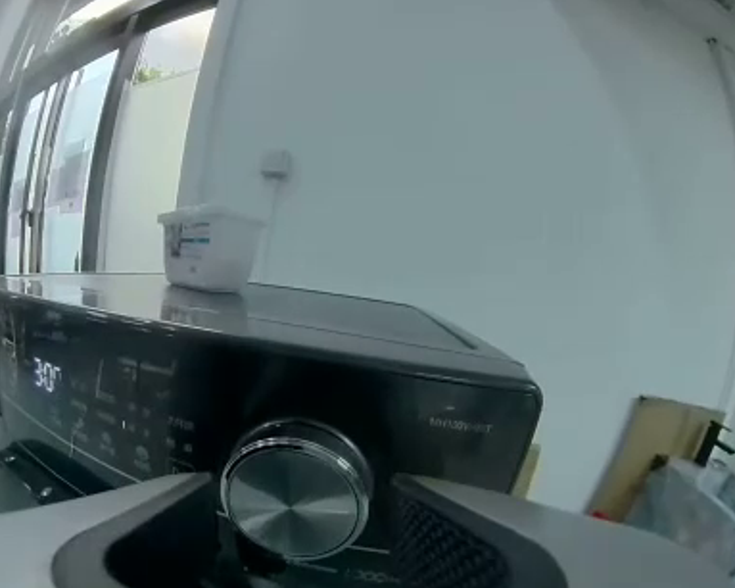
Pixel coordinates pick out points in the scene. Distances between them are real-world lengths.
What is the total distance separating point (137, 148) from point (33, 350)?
72.57 inches

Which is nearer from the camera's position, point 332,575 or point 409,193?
point 332,575

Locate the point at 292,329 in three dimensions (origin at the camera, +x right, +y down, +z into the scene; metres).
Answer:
(-0.040, 0.019, 0.153)

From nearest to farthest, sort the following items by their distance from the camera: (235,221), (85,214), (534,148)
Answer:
(235,221), (534,148), (85,214)

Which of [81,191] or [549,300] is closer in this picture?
[549,300]

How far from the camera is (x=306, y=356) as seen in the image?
12.0cm

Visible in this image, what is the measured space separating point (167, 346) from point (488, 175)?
37.54 inches

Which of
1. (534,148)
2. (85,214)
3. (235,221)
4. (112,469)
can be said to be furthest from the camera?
(85,214)

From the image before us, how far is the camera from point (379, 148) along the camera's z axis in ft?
2.889

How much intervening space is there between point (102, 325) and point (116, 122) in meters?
2.172

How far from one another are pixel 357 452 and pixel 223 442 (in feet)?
0.212

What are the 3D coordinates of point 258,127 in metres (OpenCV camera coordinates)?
(-0.350, -0.590, 0.904)

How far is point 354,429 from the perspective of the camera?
0.119 m

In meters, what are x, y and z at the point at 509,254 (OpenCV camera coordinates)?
(0.422, -0.121, 0.861)

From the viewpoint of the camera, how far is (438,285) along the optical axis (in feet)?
2.883

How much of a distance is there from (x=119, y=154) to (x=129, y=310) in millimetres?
1985

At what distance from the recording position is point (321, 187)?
89.5cm

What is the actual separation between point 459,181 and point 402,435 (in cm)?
88.5

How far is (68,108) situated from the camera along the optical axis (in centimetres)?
133.4

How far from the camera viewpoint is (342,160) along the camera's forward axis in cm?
89.0

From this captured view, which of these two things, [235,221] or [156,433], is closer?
[156,433]

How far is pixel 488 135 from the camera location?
0.855m

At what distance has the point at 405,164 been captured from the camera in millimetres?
876
